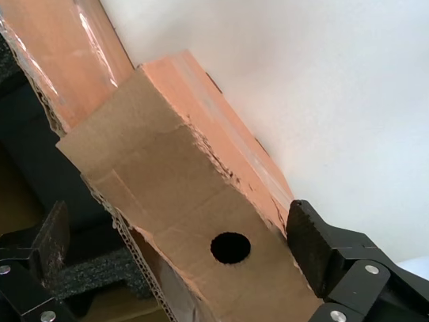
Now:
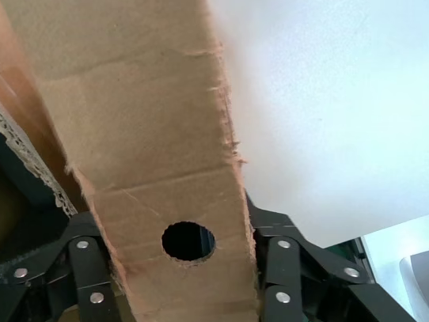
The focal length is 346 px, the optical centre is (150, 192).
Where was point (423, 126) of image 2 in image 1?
[418, 175]
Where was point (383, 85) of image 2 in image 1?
[381, 137]
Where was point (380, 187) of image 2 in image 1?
[381, 228]
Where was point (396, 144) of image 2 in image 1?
[395, 189]
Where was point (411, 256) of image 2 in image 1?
hidden
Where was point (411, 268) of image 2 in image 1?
hidden
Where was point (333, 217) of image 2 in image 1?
hidden
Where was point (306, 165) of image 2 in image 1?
[313, 205]
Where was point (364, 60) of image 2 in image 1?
[364, 116]
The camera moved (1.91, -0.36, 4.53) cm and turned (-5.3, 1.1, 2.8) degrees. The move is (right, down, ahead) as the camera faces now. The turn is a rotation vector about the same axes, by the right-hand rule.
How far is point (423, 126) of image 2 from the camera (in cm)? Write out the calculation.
Match in image 1: (418, 175)
Lens distortion: small
Corrected for the turn = (418, 175) rotated by (5.3, -1.1, -2.8) degrees = (408, 130)
Shift in x = 408 - 423 = -15 px
Pixels from centre = 408 - 150 = 258 px
Depth = (focal length * move right - pixels from centre * move ahead) / shift = (346 * 1.91 - 258 * 4.53) / (-15) = (660.86 - 1168.74) / (-15) = -507.88 / (-15) = 33.9 cm
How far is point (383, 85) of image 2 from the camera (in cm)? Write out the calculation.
Match in image 1: (381, 137)
Lens distortion: small
Corrected for the turn = (381, 137) rotated by (5.3, -1.1, -2.8) degrees = (372, 93)
Shift in x = 372 - 383 = -11 px
Pixels from centre = 372 - 150 = 222 px
Depth = (focal length * move right - pixels from centre * move ahead) / shift = (346 * 1.91 - 222 * 4.53) / (-11) = (660.86 - 1005.66) / (-11) = -344.8 / (-11) = 31.3 cm
